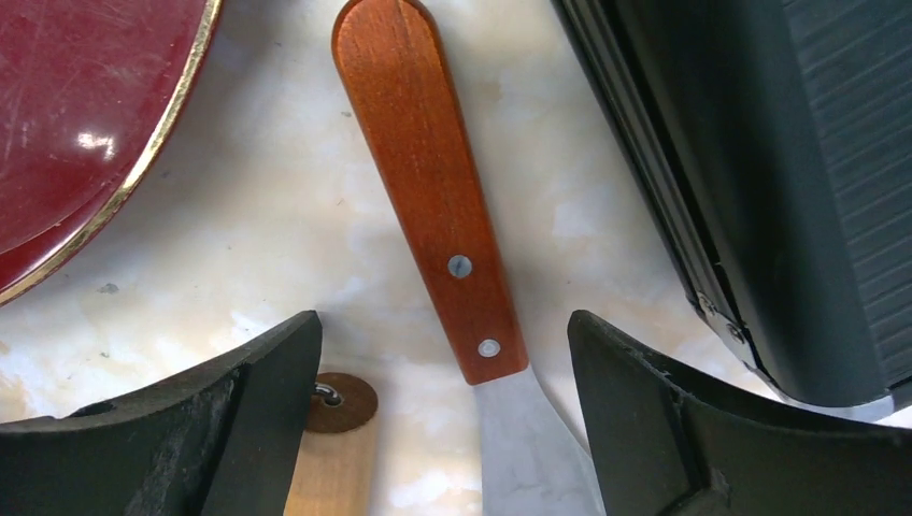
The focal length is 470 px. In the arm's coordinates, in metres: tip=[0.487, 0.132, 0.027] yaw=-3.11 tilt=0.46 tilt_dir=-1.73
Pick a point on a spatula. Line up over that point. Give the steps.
Spatula: at (387, 48)
Where the gripper would land: (444, 325)
Error right in the image ≈ -0.013 m
Error up in the image ≈ 0.080 m
Image right, in the arm's axes = (cos(yaw), sin(yaw)) = (cos(-3.11), sin(-3.11)) = (-1.000, -0.032)
Image up, in the arm's axes = (-sin(yaw), cos(yaw)) = (0.032, -1.000)
Move = error right × image right + error up × image up = -0.013 × (-1.000, -0.032) + 0.080 × (0.032, -1.000) = (0.016, -0.080) m
Goal = tip + move = (0.487, 0.132) + (0.016, -0.080) = (0.503, 0.052) m
Distance to move = √(0.016² + (-0.080)²) = 0.082 m
Lined up already (within 0.02 m)? 0.082 ≥ 0.02, so no
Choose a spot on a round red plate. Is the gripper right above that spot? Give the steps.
Round red plate: at (99, 56)
Where the gripper would land: (444, 325)
Error right in the image ≈ -0.085 m
Error up in the image ≈ 0.079 m
Image right, in the arm's axes = (cos(yaw), sin(yaw)) = (cos(-3.11), sin(-3.11)) = (-1.000, -0.032)
Image up, in the arm's axes = (-sin(yaw), cos(yaw)) = (0.032, -1.000)
Move = error right × image right + error up × image up = -0.085 × (-1.000, -0.032) + 0.079 × (0.032, -1.000) = (0.088, -0.076) m
Goal = tip + move = (0.487, 0.132) + (0.088, -0.076) = (0.575, 0.056) m
Distance to move = √(0.088² + (-0.076)²) = 0.116 m
Lined up (within 0.02 m)? 0.116 ≥ 0.02, so no
